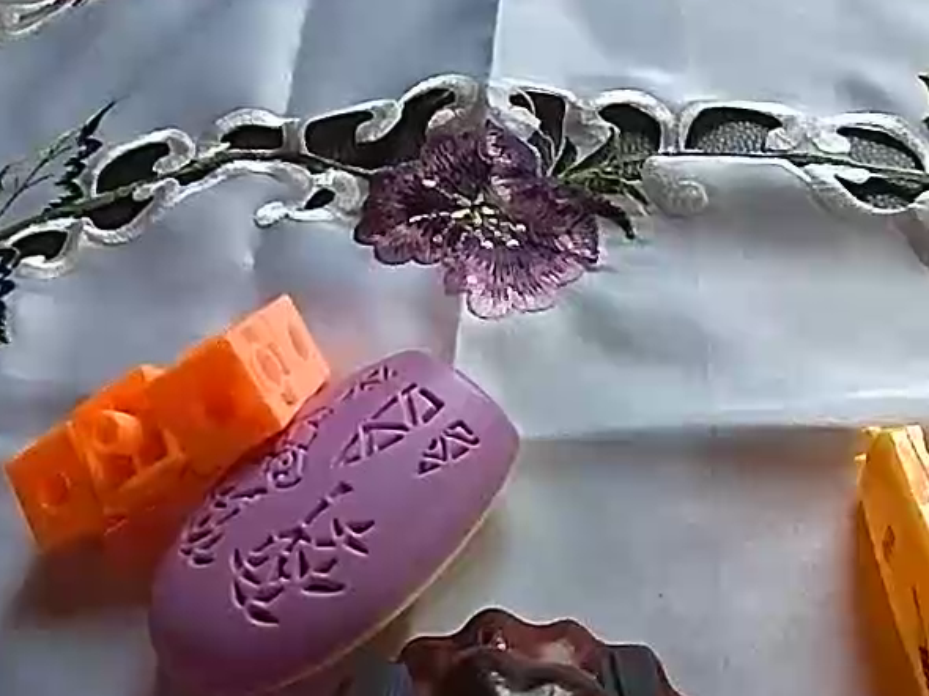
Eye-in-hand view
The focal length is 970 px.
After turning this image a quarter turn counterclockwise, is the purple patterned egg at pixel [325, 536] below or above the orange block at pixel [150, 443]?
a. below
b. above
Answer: b.
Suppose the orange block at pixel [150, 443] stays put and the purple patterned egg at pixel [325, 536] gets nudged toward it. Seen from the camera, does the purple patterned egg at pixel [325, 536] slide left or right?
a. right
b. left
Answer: b.
